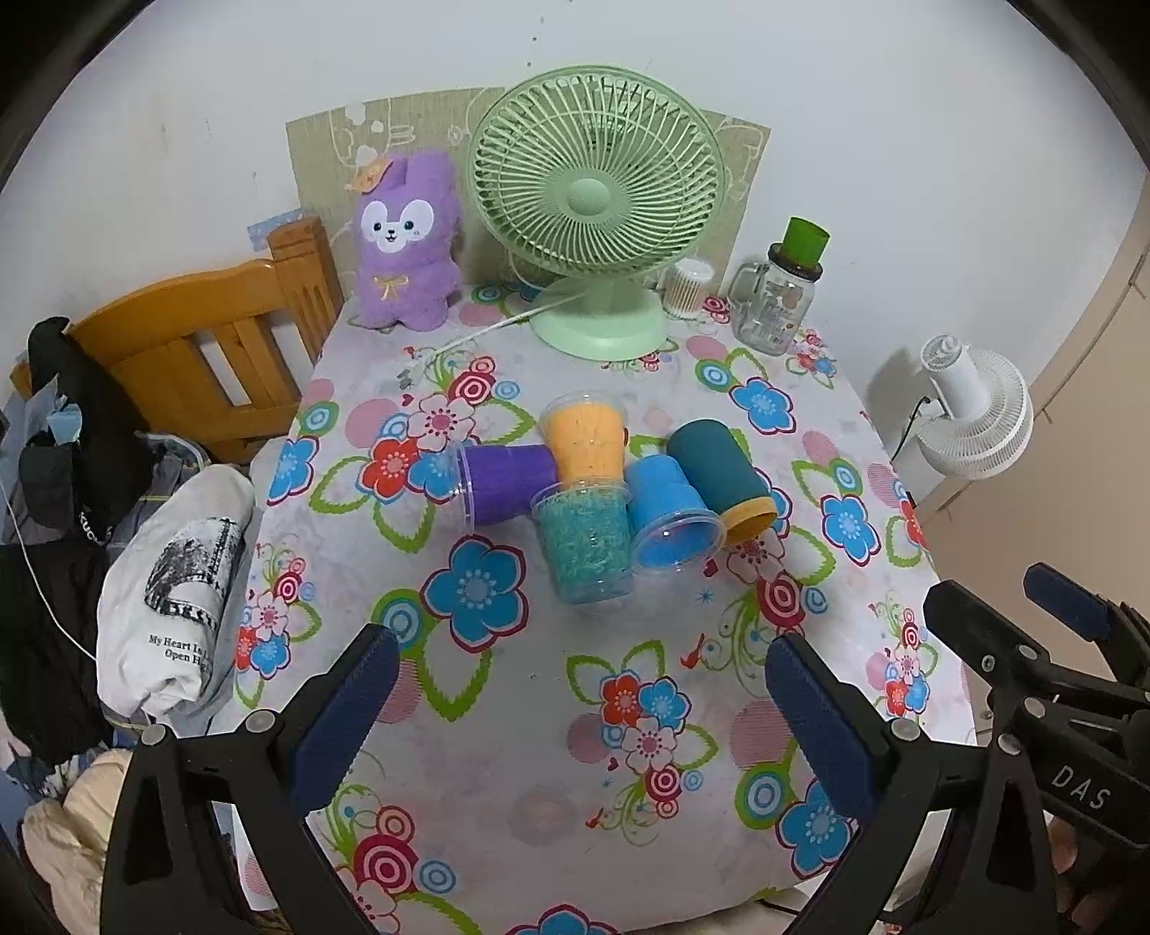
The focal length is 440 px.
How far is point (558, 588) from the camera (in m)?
0.35
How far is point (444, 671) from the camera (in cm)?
30.3
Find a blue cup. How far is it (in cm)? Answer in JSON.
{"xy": [660, 495], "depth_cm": 33.3}
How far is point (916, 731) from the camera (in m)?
0.06
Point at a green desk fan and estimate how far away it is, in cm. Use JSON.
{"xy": [596, 173], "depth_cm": 26.9}
